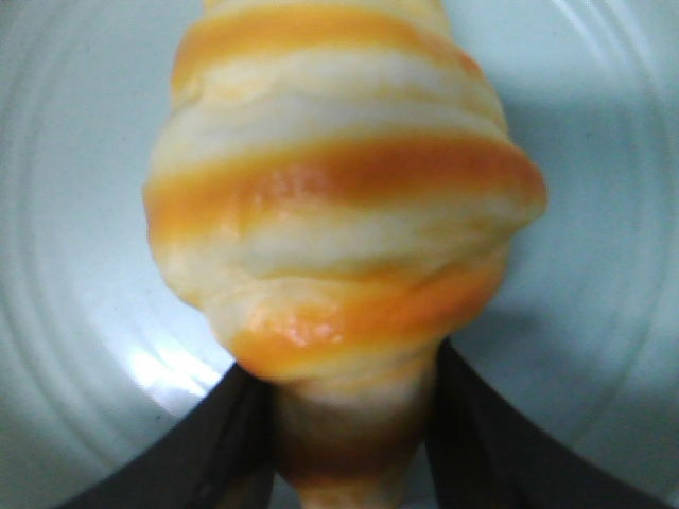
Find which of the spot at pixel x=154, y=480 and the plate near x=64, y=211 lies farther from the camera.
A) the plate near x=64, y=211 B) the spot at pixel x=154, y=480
A
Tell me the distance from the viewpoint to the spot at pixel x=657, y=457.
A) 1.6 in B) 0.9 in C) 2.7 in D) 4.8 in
D
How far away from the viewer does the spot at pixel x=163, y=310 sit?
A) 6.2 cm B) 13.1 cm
B
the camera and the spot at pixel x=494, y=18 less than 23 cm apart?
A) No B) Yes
B
